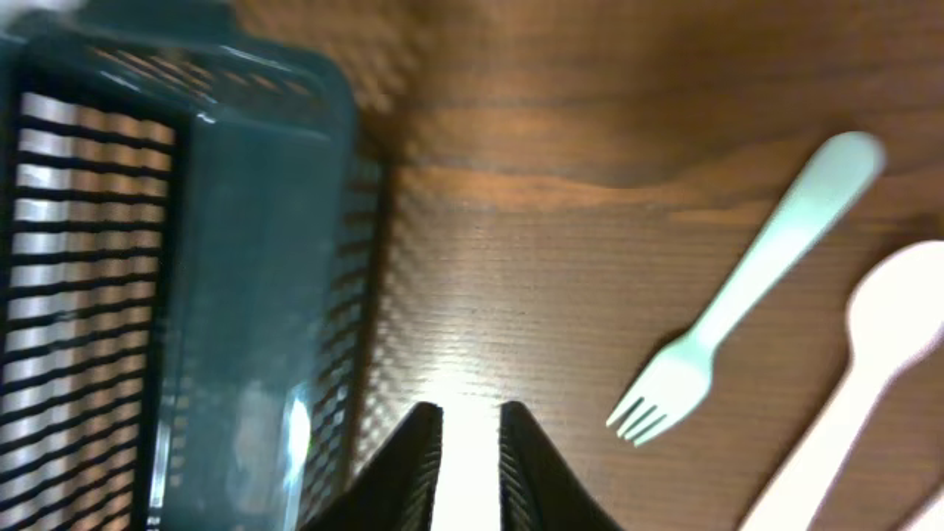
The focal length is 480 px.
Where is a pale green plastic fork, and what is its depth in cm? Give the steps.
Location: (667, 393)
Edge pixels: (630, 439), (869, 136)
Span in the image = √((869 - 630)² + (439 - 136)²) = 386 px
Actual span ≈ 15.7 cm
Distance = focal length · actual span / span in the image = 480 · 15.7 / 386 = 19.5 cm
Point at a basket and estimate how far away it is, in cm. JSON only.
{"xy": [192, 177], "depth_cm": 23.1}
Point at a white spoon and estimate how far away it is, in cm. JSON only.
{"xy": [896, 303], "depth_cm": 18.9}
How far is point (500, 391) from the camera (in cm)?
22.3
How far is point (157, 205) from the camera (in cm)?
22.1
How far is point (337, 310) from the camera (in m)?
0.17
